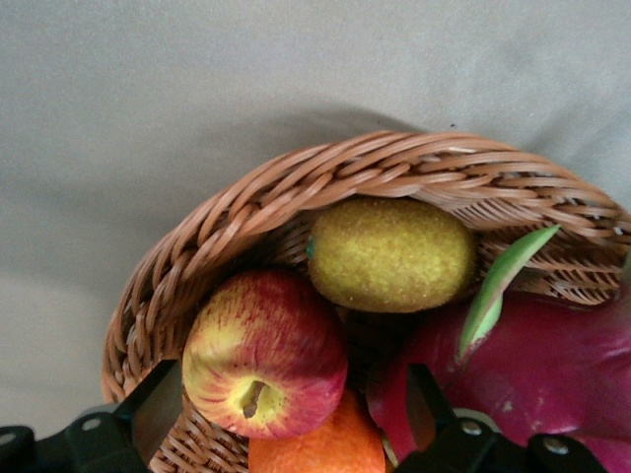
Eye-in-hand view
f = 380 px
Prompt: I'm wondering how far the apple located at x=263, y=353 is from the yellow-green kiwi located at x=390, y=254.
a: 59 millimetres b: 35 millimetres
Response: a

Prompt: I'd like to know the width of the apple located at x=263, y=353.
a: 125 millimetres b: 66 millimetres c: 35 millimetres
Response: b

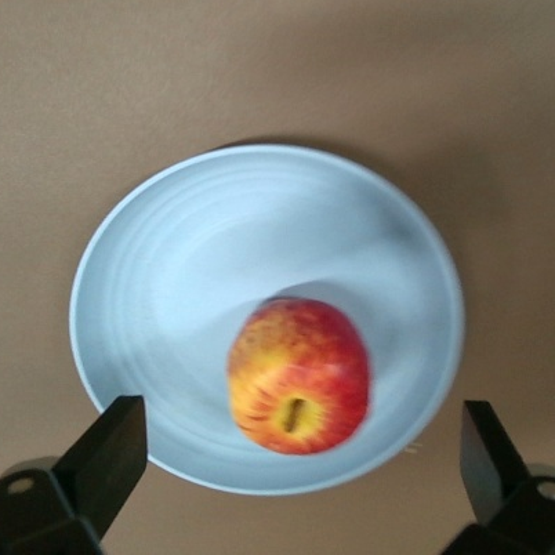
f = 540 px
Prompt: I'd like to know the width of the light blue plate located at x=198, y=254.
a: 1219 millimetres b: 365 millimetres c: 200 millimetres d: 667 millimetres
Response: c

